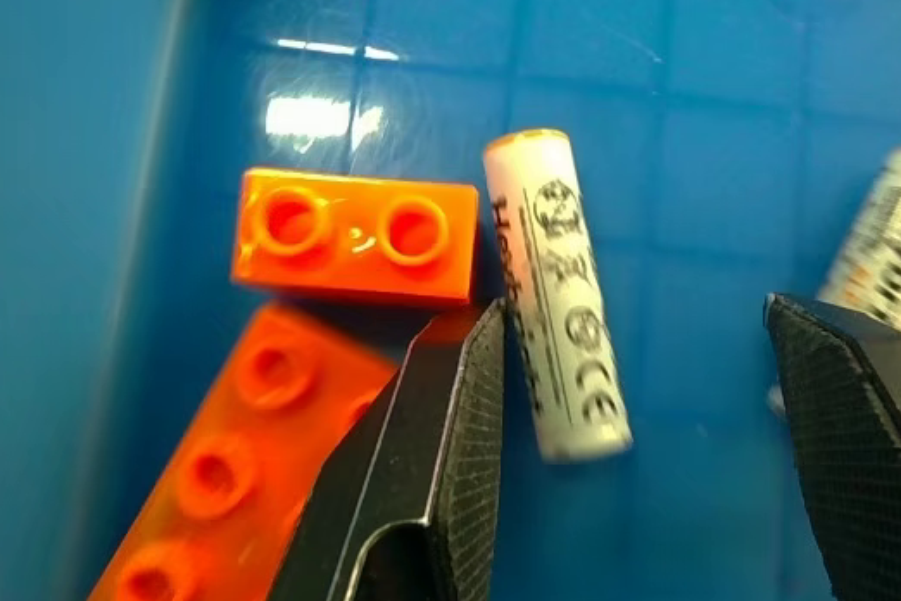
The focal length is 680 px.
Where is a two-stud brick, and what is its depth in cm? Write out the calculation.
Location: (356, 239)
Edges: (237, 228), (474, 247)
Size in the image = √((474 - 237)² + (247 - 228)²) = 238 px
Actual size ≈ 3.2 cm
Distance from the camera = focal length × actual size / size in the image = 680 × 3.2 / 238 = 9.1 cm
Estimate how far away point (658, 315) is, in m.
0.116
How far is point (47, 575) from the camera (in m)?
0.095
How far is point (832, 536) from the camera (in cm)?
8.0
